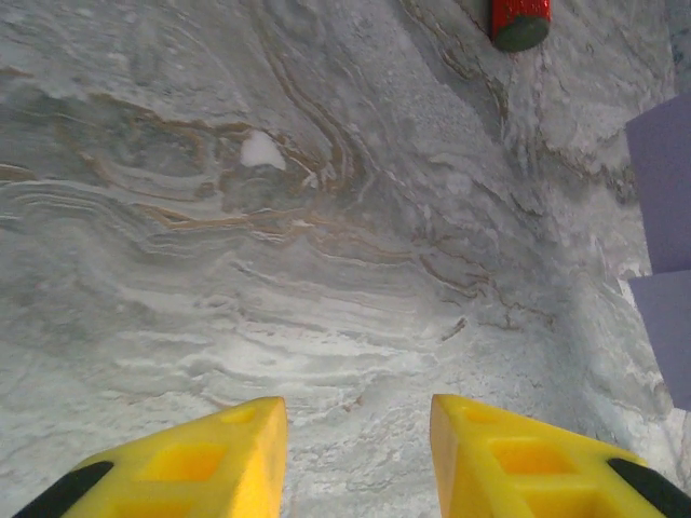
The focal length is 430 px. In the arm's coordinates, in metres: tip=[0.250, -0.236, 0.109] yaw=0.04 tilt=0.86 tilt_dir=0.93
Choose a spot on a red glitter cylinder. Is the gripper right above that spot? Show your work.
Red glitter cylinder: at (519, 21)
Going straight down, the gripper lands at: (215, 381)
Error right in the image ≈ 0.183 m
Error up in the image ≈ 0.232 m
Image right, in the arm's axes = (cos(yaw), sin(yaw)) = (cos(0.04), sin(0.04)) = (0.999, 0.040)
Image up, in the arm's axes = (-sin(yaw), cos(yaw)) = (-0.040, 0.999)
Move = error right × image right + error up × image up = 0.183 × (0.999, 0.040) + 0.232 × (-0.040, 0.999) = (0.174, 0.239) m
New position = tip + move = (0.250, -0.236) + (0.174, 0.239) = (0.424, 0.003) m
Distance to move = √(0.174² + 0.239²) = 0.296 m
Lined up (within 0.02 m)? 0.296 ≥ 0.02, so no
